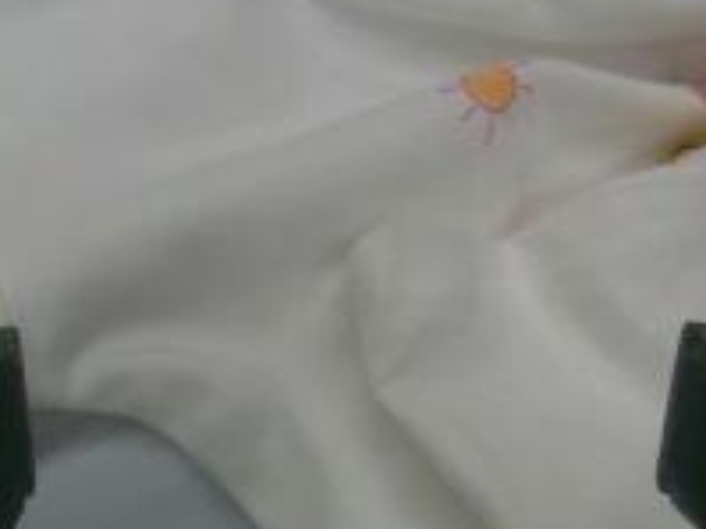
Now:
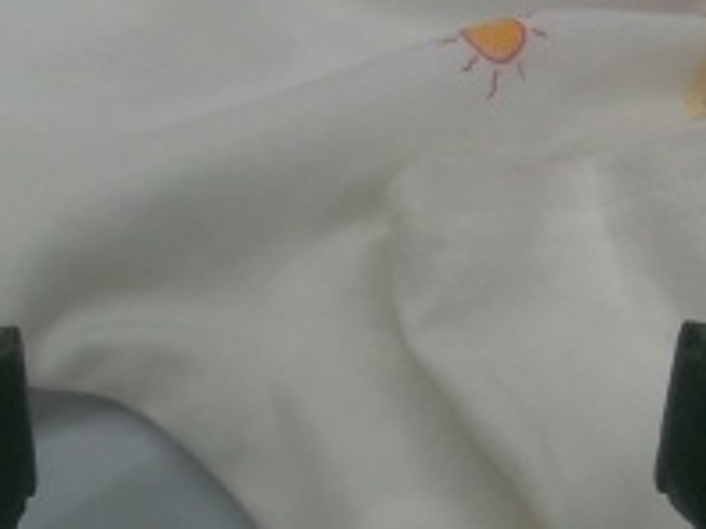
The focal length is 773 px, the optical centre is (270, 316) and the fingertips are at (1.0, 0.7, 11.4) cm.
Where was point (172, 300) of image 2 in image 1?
[190, 327]
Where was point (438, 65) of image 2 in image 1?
[438, 114]
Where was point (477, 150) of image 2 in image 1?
[472, 194]
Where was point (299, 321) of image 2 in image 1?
[307, 349]
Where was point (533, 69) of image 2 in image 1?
[523, 121]
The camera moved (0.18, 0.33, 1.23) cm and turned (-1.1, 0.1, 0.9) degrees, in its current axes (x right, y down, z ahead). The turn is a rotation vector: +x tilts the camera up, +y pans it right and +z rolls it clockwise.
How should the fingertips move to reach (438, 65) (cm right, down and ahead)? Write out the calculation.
In image 1: (438, 114)
Lens distortion: small
With the camera's turn undone = (438, 114) rotated by (1.1, -0.1, -0.9) degrees = (434, 96)
Parallax in y = 96 - 65 = 31 px
Pixels from centre = 96 - 316 = -220 px
Depth = (focal length * move down - pixels from centre * move ahead) / parallax = (773 * 0.33 - (-220) * 1.23) / 31 = (255.09 - (-270.6)) / 31 = 525.69 / 31 = 17.0 cm
Right of the camera = (x - centre x) * depth / focal length = (438 - 270) * 17.0 / 773 = 3.7 cm
Down from the camera = (y - centre y) * depth / focal length = (65 - 316) * 17.0 / 773 = -5.5 cm
Offset = (right, down, depth) - fingertips = (3.7, -5.5, 17.0) - (1.0, 0.7, 11.4) = (2.7, -6.2, 5.6) cm
Would closing now pinch that exact spot? no
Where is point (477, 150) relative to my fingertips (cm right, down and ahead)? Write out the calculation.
In image 1: (472, 194)
Lens distortion: small
With the camera's turn undone = (472, 194) rotated by (1.1, -0.1, -0.9) degrees = (469, 176)
Parallax in y = 176 - 150 = 26 px
Pixels from centre = 176 - 316 = -140 px
Depth = (focal length * move down - pixels from centre * move ahead) / parallax = (773 * 0.33 - (-140) * 1.23) / 26 = (255.09 - (-172.2)) / 26 = 427.29 / 26 = 16.4 cm
Right of the camera = (x - centre x) * depth / focal length = (477 - 270) * 16.4 / 773 = 4.4 cm
Down from the camera = (y - centre y) * depth / focal length = (150 - 316) * 16.4 / 773 = -3.5 cm
Offset = (right, down, depth) - fingertips = (4.4, -3.5, 16.4) - (1.0, 0.7, 11.4) = (3.4, -4.2, 5.0) cm
Would closing now pinch that exact spot? no
